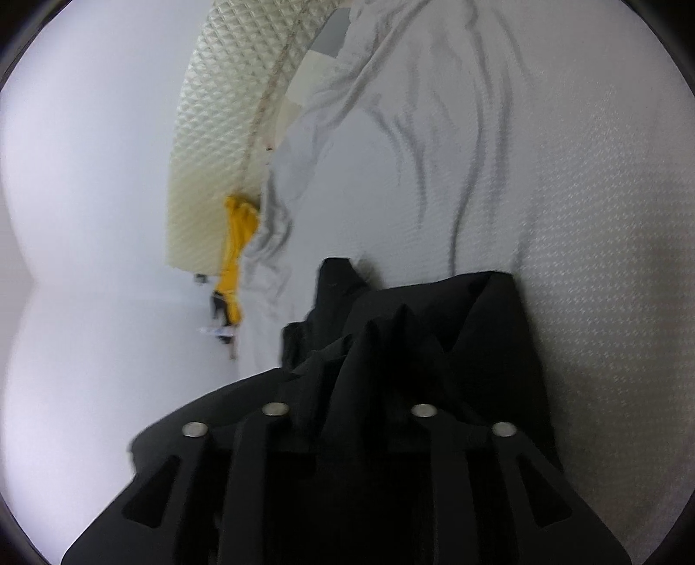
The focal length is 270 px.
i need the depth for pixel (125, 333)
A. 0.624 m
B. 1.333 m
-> B.
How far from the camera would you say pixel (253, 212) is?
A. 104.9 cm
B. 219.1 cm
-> A.
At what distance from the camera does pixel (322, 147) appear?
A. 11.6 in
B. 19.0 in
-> B.
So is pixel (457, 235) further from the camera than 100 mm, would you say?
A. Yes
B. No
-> A.
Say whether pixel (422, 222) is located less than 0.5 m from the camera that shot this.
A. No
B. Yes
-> B.
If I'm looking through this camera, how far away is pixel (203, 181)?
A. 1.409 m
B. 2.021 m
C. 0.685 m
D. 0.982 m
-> D.
